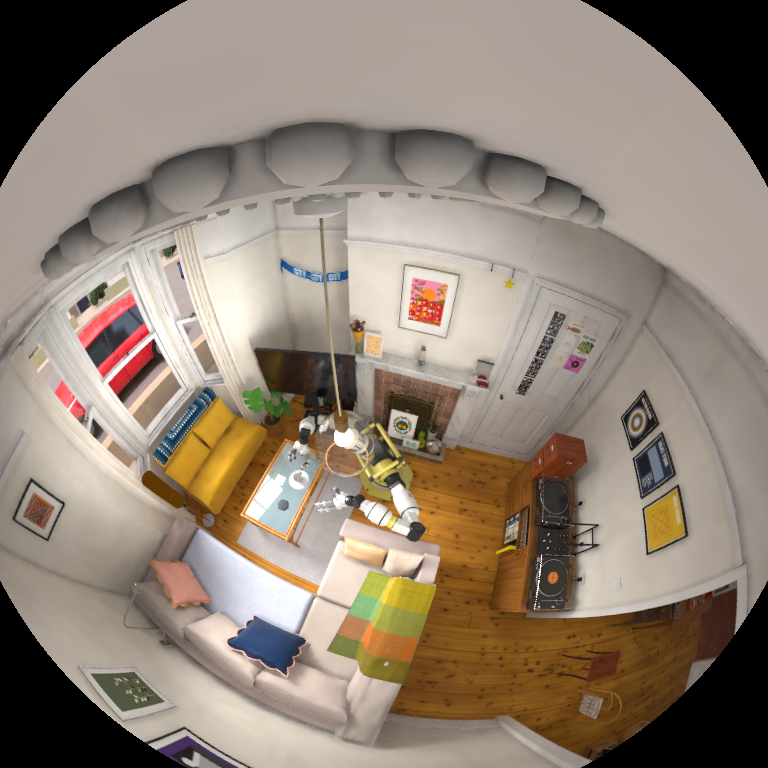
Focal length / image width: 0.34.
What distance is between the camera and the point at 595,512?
58.43 inches

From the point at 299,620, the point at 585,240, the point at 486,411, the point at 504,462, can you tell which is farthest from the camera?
the point at 504,462

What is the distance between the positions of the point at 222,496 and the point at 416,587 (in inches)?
84.20

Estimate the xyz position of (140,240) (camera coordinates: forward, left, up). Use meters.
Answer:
(1.298, 2.128, 1.254)

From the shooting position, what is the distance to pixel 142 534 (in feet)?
4.126

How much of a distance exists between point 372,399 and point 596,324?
7.905ft

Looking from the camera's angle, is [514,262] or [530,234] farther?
[514,262]

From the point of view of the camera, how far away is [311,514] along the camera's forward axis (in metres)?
2.448

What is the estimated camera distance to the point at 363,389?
9.388 ft

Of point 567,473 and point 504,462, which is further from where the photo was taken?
point 504,462

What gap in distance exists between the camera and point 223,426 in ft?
8.577

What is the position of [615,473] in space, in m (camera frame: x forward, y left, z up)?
(1.412, -1.860, -0.719)

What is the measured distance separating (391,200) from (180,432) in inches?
115.22

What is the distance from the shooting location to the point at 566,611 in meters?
1.164

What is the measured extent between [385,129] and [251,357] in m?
2.901

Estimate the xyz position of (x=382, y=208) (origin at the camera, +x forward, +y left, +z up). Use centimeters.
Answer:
(156.9, 1.1, 125.6)

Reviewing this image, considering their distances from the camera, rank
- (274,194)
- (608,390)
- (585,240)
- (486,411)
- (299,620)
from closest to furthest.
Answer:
(274,194)
(585,240)
(299,620)
(608,390)
(486,411)

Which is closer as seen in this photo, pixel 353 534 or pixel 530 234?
pixel 530 234

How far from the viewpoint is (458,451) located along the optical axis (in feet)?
10.110

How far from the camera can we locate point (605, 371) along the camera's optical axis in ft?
5.849

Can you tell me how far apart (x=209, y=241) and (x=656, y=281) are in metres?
3.622

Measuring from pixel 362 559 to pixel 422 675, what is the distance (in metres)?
1.474

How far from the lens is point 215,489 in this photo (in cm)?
217.3
